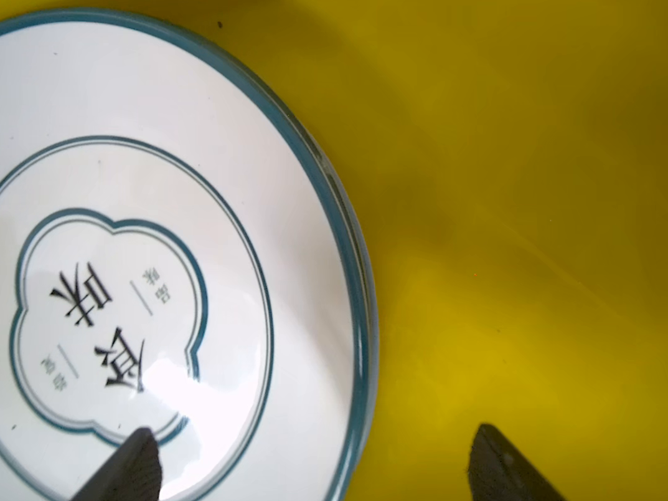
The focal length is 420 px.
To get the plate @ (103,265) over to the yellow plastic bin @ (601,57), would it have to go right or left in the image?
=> right
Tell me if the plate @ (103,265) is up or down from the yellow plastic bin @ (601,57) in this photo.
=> down
